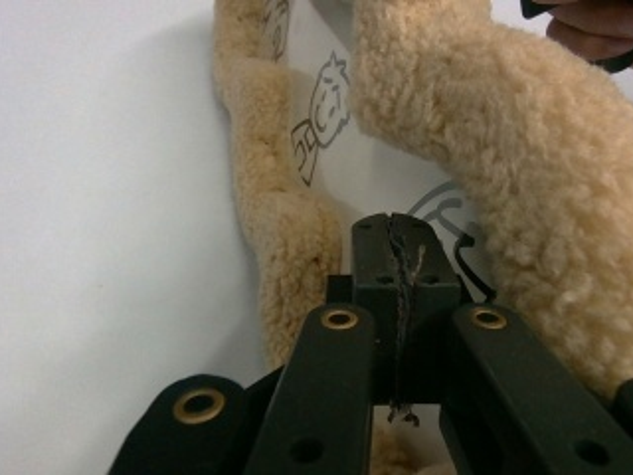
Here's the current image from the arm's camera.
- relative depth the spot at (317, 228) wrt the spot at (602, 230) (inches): 3.2
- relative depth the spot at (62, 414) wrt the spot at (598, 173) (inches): 2.7
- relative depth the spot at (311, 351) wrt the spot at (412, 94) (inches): -1.1
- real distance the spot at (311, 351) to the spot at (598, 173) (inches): 2.2
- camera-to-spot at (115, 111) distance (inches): 8.8
